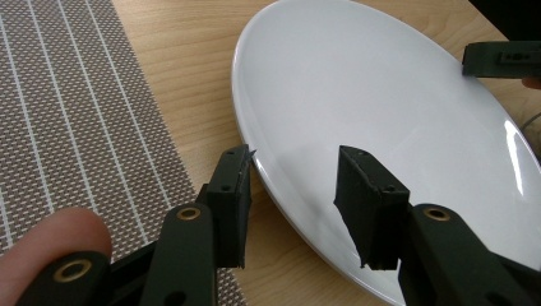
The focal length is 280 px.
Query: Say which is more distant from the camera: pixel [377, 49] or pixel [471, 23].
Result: Pixel [471, 23].
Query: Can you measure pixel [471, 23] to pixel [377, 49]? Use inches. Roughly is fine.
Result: About 10 inches.
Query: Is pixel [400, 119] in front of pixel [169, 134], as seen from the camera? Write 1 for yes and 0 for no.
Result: 0
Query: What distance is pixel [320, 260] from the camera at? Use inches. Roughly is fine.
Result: About 5 inches.
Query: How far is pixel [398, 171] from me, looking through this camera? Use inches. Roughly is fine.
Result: About 7 inches.
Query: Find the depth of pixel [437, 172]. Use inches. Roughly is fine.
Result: About 7 inches.
